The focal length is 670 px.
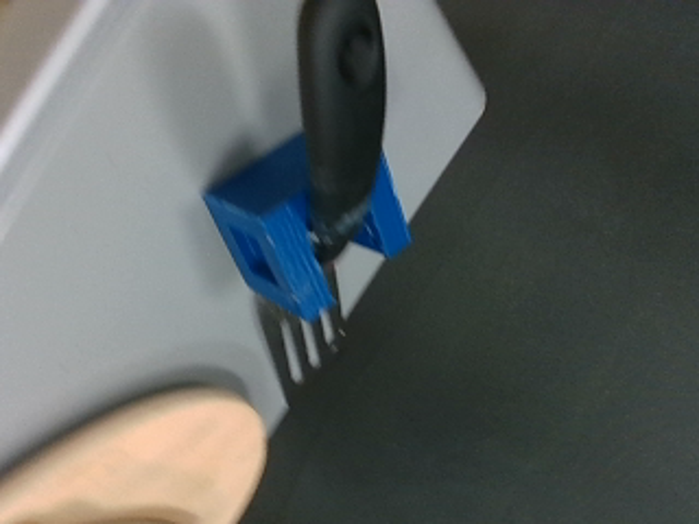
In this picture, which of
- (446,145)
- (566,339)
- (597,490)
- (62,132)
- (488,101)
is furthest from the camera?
(488,101)

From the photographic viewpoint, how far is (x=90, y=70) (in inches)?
7.11

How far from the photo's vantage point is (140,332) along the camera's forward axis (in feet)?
0.775

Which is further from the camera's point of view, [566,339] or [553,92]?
[553,92]

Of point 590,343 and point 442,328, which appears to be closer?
point 590,343

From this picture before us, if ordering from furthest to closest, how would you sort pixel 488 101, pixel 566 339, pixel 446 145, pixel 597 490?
pixel 488 101, pixel 566 339, pixel 597 490, pixel 446 145

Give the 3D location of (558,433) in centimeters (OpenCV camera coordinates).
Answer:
(12.0, 10.6, 40.8)

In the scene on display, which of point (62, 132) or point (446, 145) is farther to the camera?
point (446, 145)

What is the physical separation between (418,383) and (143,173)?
0.983 ft

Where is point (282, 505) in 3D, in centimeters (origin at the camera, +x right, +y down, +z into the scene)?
(-5.6, 17.8, 48.5)

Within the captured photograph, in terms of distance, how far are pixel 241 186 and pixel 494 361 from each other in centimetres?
27.4

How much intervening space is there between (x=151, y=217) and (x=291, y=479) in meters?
0.322

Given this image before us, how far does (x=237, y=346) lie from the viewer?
10.93 inches

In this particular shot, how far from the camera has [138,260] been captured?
0.221 meters

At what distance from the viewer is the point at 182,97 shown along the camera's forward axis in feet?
0.666

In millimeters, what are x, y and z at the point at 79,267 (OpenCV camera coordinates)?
(-86, 3, 206)

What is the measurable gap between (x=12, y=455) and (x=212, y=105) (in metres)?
0.132

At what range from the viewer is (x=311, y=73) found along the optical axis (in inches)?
6.05

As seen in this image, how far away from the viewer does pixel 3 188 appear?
0.589 ft

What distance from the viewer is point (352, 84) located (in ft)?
0.522

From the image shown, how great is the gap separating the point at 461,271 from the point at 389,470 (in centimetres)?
14.5

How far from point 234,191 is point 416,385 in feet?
0.915

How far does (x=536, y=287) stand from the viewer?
446 millimetres
